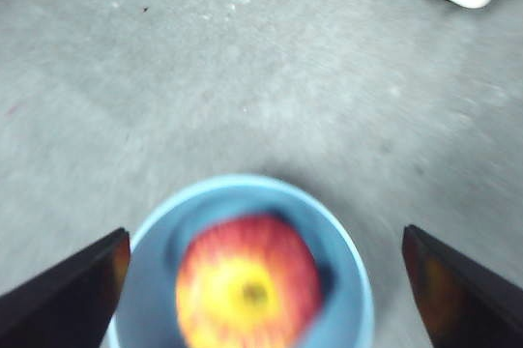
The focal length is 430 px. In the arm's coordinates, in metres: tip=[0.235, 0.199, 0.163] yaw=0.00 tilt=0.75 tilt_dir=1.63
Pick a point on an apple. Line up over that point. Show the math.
Apple: pixel (246, 296)
Spot straight below the gripper: (276, 265)
Gap right in the image ≈ -0.013 m
Gap up in the image ≈ -0.012 m
Image right, in the arm's axes = (cos(yaw), sin(yaw)) = (cos(0.00), sin(0.00)) = (1.000, 0.000)
Image up, in the arm's axes = (-sin(yaw), cos(yaw)) = (0.000, 1.000)
Move = gap right · image right + gap up · image up = -0.013 · (1.000, 0.000) + (-0.012) · (0.000, 1.000) = (-0.013, -0.012) m
New position = tip + move = (0.235, 0.199) + (-0.013, -0.012) = (0.222, 0.187) m
Distance to move = √((-0.013)² + (-0.012)²) = 0.018 m
Lined up before the move (within 0.02 m)? 0.018 < 0.02, so yes
